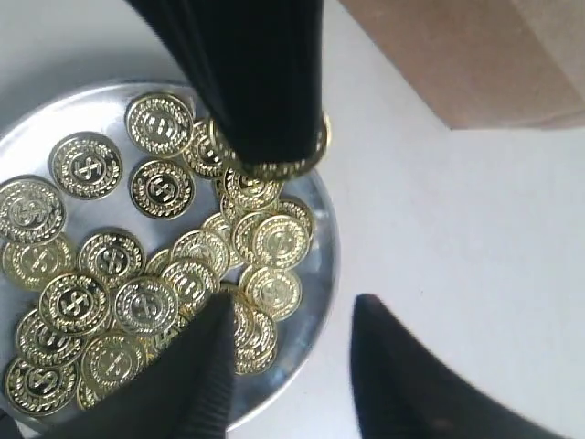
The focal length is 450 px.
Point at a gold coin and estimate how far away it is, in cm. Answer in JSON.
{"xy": [31, 265], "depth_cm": 23.3}
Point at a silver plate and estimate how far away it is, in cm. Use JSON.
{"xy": [96, 109], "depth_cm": 22.9}
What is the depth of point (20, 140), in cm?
22.0
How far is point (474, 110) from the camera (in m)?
0.249
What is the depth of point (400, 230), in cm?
28.9
